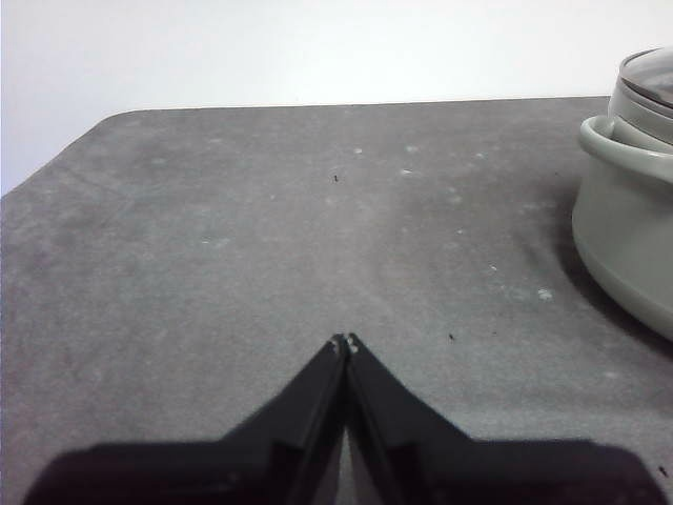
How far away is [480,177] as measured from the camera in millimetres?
521

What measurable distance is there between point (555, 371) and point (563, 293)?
83 mm

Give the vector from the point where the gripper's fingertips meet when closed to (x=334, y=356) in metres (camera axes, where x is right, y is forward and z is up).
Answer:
(-0.002, -0.019, 0.002)

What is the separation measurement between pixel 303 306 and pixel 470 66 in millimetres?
553

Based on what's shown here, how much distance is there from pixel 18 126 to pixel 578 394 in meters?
0.826

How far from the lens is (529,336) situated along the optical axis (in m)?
0.314

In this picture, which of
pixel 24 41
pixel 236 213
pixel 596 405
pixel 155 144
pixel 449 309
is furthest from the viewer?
pixel 24 41

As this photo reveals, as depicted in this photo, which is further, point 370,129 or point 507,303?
point 370,129

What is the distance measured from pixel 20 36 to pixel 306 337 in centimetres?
66.3

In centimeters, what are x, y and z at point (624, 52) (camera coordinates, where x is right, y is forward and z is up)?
(42.9, 73.5, 30.9)

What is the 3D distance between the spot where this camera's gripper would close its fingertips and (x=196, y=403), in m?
0.171

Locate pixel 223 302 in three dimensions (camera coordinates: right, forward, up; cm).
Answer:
(-8.7, 34.4, -3.6)

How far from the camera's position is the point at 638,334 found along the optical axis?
31.4cm

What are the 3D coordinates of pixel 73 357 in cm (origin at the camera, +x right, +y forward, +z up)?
(-17.0, 30.2, -6.5)

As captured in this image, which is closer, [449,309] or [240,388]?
[240,388]

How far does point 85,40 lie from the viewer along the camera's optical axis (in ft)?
2.222

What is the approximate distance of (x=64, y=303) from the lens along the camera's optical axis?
346 millimetres

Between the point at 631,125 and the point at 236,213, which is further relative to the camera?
the point at 236,213

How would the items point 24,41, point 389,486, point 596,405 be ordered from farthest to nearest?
point 24,41, point 596,405, point 389,486

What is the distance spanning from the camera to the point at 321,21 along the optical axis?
2.241 ft

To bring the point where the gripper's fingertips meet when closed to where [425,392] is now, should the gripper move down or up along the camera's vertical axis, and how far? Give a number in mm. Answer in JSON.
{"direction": "down", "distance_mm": 54}

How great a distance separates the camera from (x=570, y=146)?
58.9 cm

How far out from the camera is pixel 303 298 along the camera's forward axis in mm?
347

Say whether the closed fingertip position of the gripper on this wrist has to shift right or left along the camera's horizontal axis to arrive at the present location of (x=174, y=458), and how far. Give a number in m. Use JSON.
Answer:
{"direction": "left", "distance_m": 0.019}

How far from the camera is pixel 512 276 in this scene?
0.371 m

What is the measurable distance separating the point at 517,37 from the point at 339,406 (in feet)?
2.442

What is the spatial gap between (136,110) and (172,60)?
0.102 meters
